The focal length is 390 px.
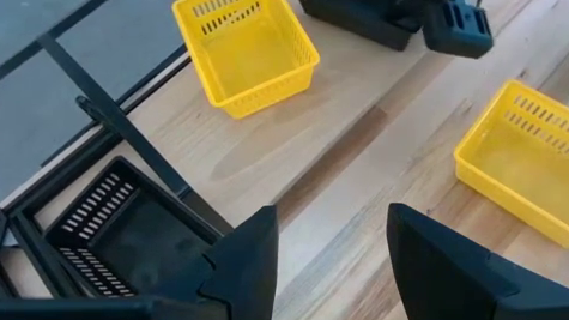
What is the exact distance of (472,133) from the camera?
372 mm

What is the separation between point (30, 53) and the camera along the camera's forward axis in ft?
5.89

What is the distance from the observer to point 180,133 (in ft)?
1.41

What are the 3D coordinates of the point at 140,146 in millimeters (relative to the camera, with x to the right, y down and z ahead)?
(-106, -10, 288)

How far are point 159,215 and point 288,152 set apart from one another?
0.17 meters

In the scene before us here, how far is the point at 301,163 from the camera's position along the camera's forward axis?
399mm

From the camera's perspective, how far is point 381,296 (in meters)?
0.38

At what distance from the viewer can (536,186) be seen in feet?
1.31

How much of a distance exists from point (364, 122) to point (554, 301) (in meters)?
0.41

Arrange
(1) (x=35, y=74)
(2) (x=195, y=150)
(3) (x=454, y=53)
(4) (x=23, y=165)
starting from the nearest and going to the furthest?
(3) (x=454, y=53), (2) (x=195, y=150), (4) (x=23, y=165), (1) (x=35, y=74)

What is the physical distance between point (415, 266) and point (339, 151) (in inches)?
14.24

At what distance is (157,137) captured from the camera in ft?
1.42

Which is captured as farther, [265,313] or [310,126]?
[310,126]

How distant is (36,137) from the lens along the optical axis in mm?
1602

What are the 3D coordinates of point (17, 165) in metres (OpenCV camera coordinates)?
(-1.061, 0.024, 1.559)

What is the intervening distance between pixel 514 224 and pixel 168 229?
1.202 feet

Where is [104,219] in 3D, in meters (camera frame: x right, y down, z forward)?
(-0.201, 0.067, 0.440)

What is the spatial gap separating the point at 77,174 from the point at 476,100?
18.99 inches

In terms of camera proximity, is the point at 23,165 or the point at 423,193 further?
the point at 23,165

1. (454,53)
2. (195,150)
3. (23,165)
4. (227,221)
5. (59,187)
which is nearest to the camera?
(454,53)

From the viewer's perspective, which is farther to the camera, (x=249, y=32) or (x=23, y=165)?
(x=23, y=165)

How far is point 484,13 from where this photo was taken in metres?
0.30

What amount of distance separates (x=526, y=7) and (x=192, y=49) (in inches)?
16.85
